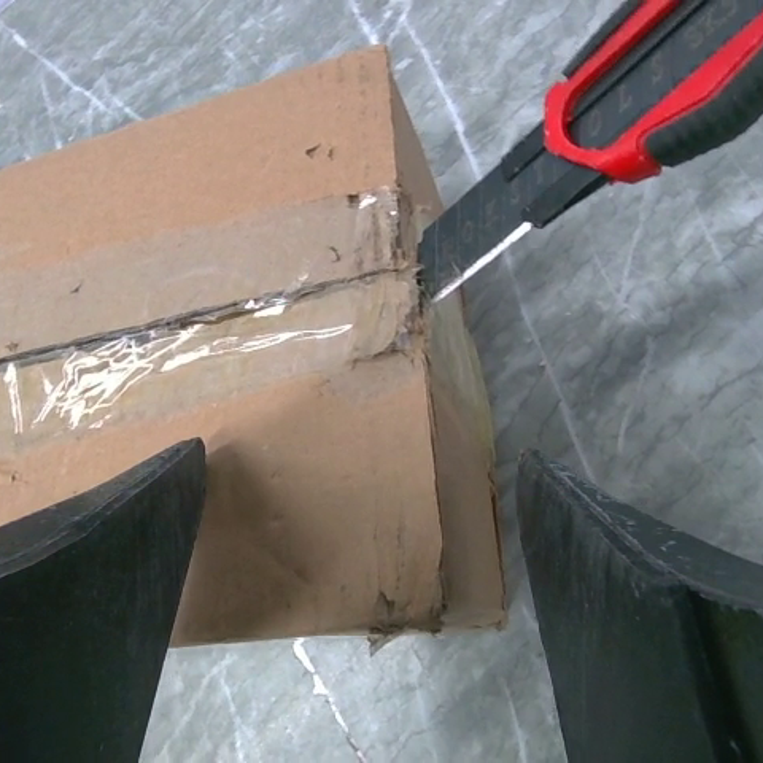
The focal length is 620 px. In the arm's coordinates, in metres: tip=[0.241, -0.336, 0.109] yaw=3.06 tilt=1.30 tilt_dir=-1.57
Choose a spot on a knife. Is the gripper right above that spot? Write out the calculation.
Knife: pixel (674, 78)
Going straight down, the gripper lands at: (359, 459)
Error right in the picture ≈ 0.074 m
Error up in the picture ≈ 0.056 m
Picture right, in the arm's axes = (cos(yaw), sin(yaw)) = (cos(3.06), sin(3.06)) = (-0.997, 0.082)
Picture up, in the arm's axes = (-sin(yaw), cos(yaw)) = (-0.082, -0.997)
Move = error right × picture right + error up × picture up = 0.074 × (-0.997, 0.082) + 0.056 × (-0.082, -0.997) = (-0.078, -0.050) m
New position = tip + move = (0.241, -0.336) + (-0.078, -0.050) = (0.163, -0.386) m
Length of the move = √((-0.078)² + (-0.050)²) = 0.093 m
Lined up (within 0.02 m)? 0.093 ≥ 0.02, so no
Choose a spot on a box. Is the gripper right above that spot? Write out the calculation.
Box: pixel (197, 271)
Going straight down, the gripper lands at: (359, 459)
Error right in the picture ≈ -0.046 m
Error up in the picture ≈ 0.054 m
Picture right, in the arm's axes = (cos(yaw), sin(yaw)) = (cos(3.06), sin(3.06)) = (-0.997, 0.082)
Picture up, in the arm's axes = (-sin(yaw), cos(yaw)) = (-0.082, -0.997)
Move = error right × picture right + error up × picture up = -0.046 × (-0.997, 0.082) + 0.054 × (-0.082, -0.997) = (0.041, -0.058) m
New position = tip + move = (0.241, -0.336) + (0.041, -0.058) = (0.282, -0.394) m
Length of the move = √(0.041² + (-0.058)²) = 0.071 m
Lined up (within 0.02 m)? 0.071 ≥ 0.02, so no
